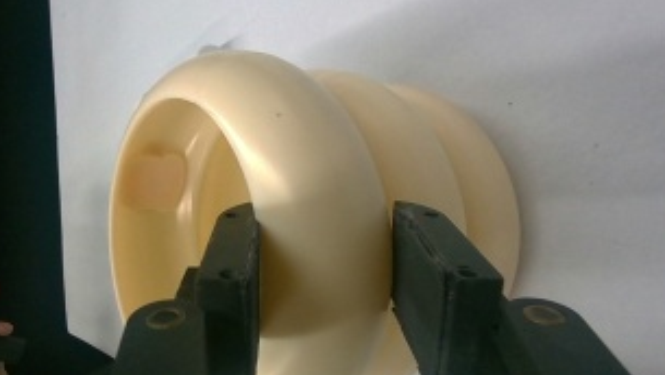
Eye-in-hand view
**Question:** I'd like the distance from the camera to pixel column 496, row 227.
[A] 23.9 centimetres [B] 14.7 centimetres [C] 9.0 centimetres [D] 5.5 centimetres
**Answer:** [B] 14.7 centimetres

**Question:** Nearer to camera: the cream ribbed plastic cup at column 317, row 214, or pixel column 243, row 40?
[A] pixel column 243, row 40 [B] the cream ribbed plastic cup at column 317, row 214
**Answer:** [B] the cream ribbed plastic cup at column 317, row 214

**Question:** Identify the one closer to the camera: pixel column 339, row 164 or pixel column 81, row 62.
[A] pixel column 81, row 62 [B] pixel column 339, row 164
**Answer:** [B] pixel column 339, row 164

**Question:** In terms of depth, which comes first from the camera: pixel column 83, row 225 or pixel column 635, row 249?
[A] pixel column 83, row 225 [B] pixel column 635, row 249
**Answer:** [B] pixel column 635, row 249

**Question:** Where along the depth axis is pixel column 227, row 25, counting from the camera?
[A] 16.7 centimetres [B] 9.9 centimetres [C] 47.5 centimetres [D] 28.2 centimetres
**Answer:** [D] 28.2 centimetres

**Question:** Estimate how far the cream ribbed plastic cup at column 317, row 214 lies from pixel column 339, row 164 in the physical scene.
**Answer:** 1.0 centimetres.

